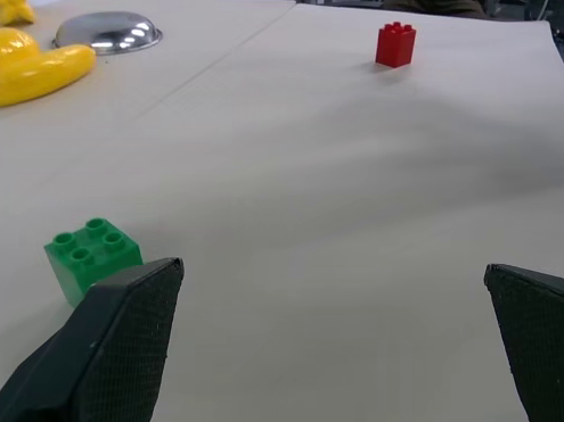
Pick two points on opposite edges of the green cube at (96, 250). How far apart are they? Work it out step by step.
Physical size ≈ 3.9 cm
Endpoints: (56, 277), (123, 233)
Size in the image = √((123 - 56)² + (277 - 233)²) = 80 px
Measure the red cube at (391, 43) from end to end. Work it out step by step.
Physical size ≈ 4.0 cm
Endpoints: (378, 42), (412, 47)
Size in the image = √((412 - 378)² + (47 - 42)²) = 34 px
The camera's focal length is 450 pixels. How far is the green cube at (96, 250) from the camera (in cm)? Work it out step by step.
Distance from the camera = focal length · physical size / size in the image = 450 · 3.9 / 80 = 21.9 cm
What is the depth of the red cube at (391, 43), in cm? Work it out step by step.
Distance from the camera = focal length · physical size / size in the image = 450 · 4.0 / 34 = 52.9 cm
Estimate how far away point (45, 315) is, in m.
0.23
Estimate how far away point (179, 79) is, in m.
0.50
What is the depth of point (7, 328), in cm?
22.1
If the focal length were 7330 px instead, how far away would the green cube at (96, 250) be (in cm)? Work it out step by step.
Distance from the camera = focal length · physical size / size in the image = 7330 · 3.9 / 80 = 357.3 cm
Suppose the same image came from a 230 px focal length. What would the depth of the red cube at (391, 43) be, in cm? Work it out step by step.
Distance from the camera = focal length · physical size / size in the image = 230 · 4.0 / 34 = 27.1 cm
